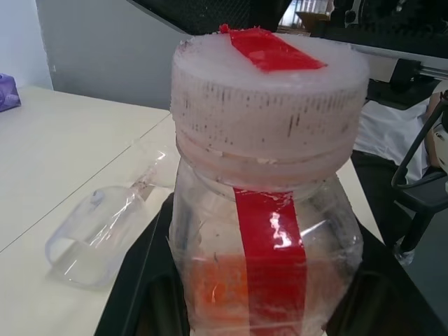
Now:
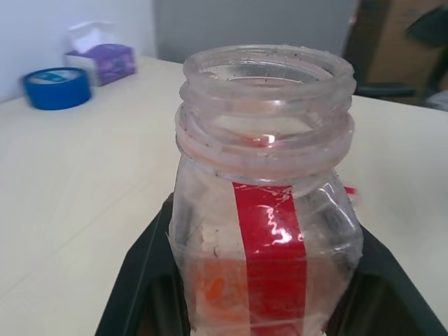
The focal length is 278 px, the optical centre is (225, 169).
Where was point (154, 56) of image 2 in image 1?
[49, 87]
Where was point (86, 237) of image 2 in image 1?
out of view
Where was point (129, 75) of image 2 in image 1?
[13, 109]
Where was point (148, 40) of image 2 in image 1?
[37, 69]
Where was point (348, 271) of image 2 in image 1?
on the gripper
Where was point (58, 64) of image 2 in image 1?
out of view
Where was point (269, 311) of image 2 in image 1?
on the gripper
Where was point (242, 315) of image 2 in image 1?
moved
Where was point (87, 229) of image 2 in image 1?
out of view
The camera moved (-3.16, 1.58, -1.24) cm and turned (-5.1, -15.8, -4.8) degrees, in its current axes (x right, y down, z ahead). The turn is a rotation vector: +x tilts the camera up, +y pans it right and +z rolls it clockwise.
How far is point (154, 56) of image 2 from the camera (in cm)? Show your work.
In image 1: (49, 87)
Lens distortion: small
Without the rotation = (49, 87) rotated by (5.1, 15.8, 4.8) degrees = (146, 60)
Parallax in x = 146 − 154 = -8 px, too small to triangulate
Depth by eye ≈ 84.7 cm
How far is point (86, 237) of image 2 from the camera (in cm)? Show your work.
In image 1: out of view, so can't triangulate
Depth by eye ≈ 26.9 cm
